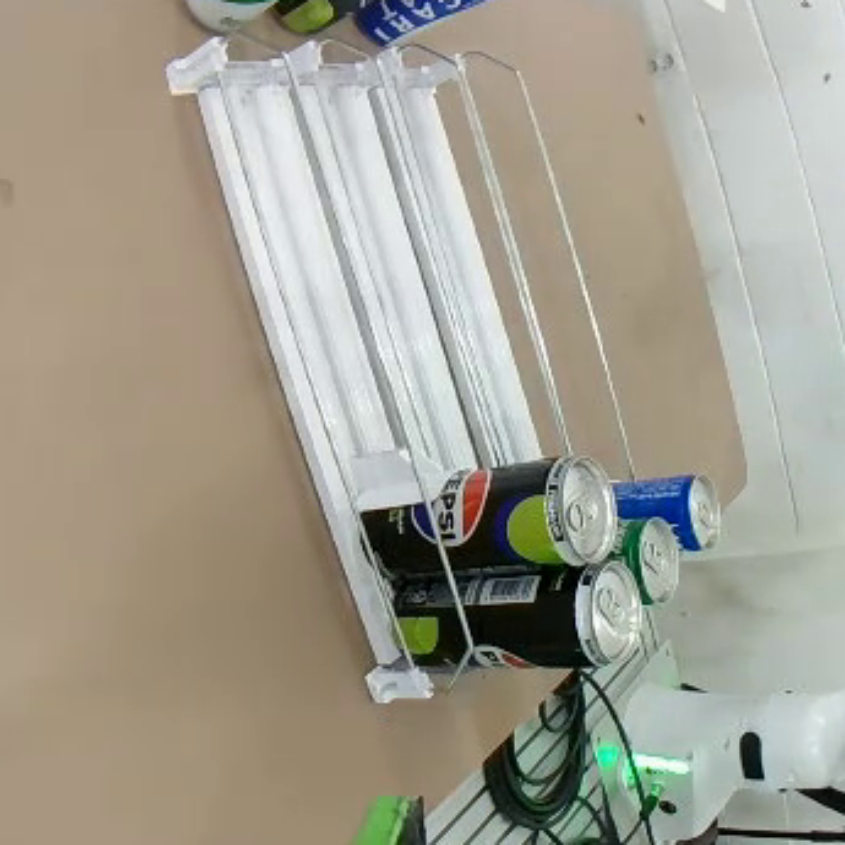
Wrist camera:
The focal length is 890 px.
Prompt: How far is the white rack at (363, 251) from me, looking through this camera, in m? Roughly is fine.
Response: 0.52m

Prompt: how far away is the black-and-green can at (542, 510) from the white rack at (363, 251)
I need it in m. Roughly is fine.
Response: 0.22m

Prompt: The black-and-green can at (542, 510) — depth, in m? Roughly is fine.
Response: 0.42m

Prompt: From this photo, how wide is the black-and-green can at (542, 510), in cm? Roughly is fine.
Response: 5cm

